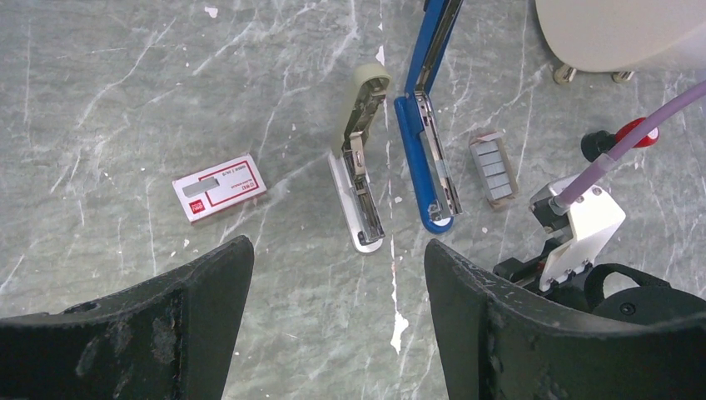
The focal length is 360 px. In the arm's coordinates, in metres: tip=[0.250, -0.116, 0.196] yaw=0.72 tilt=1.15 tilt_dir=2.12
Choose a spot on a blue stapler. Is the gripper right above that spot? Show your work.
Blue stapler: pixel (435, 189)
Where the gripper would land: (270, 266)
Error right in the picture ≈ 0.161 m
Error up in the picture ≈ 0.082 m
Picture right, in the arm's axes = (cos(yaw), sin(yaw)) = (cos(0.72), sin(0.72)) = (0.752, 0.659)
Picture up, in the arm's axes = (-sin(yaw), cos(yaw)) = (-0.659, 0.752)
Move = error right × picture right + error up × picture up = 0.161 × (0.752, 0.659) + 0.082 × (-0.659, 0.752) = (0.067, 0.168) m
Goal = tip + move = (0.250, -0.116) + (0.067, 0.168) = (0.317, 0.052) m
Distance to move = √(0.067² + 0.168²) = 0.181 m
Lined up (within 0.02 m)? 0.181 ≥ 0.02, so no
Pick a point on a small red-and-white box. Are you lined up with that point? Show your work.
Small red-and-white box: pixel (216, 187)
Where the gripper would land: (270, 266)
Error right in the picture ≈ -0.052 m
Error up in the picture ≈ 0.063 m
Picture right, in the arm's axes = (cos(yaw), sin(yaw)) = (cos(0.72), sin(0.72)) = (0.752, 0.659)
Picture up, in the arm's axes = (-sin(yaw), cos(yaw)) = (-0.659, 0.752)
Move = error right × picture right + error up × picture up = -0.052 × (0.752, 0.659) + 0.063 × (-0.659, 0.752) = (-0.081, 0.013) m
Goal = tip + move = (0.250, -0.116) + (-0.081, 0.013) = (0.169, -0.103) m
Distance to move = √((-0.081)² + 0.013²) = 0.082 m
Lined up (within 0.02 m)? 0.082 ≥ 0.02, so no
